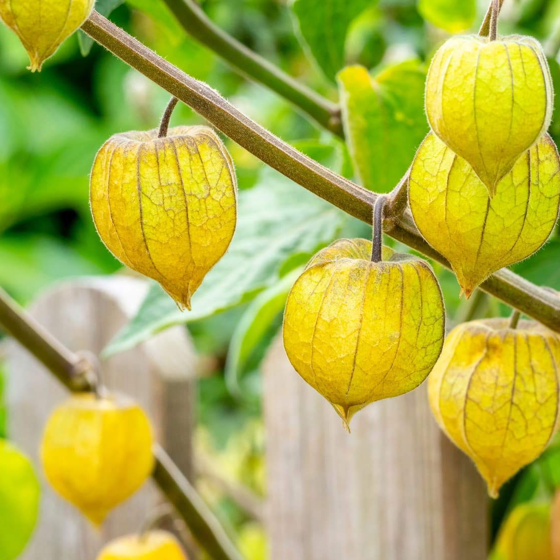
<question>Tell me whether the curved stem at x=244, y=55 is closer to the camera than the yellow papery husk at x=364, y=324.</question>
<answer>no</answer>
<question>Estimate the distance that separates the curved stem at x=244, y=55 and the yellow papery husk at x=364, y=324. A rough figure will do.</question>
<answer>about 0.18 metres</answer>
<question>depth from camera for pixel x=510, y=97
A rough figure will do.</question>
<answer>about 0.26 metres</answer>
